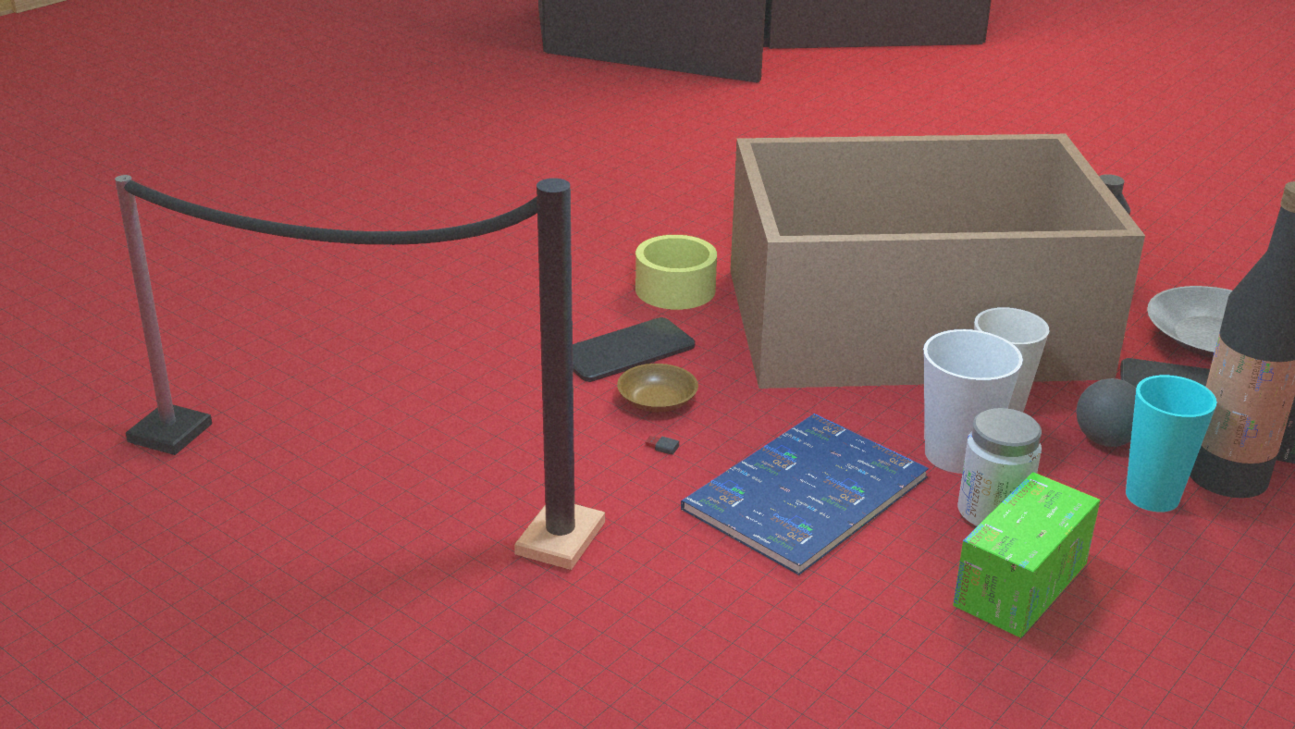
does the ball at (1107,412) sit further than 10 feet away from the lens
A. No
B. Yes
A
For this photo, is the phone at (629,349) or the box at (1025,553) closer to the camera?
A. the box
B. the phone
A
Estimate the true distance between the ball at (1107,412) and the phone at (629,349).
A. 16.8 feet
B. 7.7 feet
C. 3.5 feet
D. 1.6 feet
D
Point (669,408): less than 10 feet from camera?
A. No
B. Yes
B
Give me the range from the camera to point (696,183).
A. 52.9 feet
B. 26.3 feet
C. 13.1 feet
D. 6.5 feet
D
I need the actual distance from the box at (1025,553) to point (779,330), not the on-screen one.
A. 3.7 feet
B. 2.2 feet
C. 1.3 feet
C
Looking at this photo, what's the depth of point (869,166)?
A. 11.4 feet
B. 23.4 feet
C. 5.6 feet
C
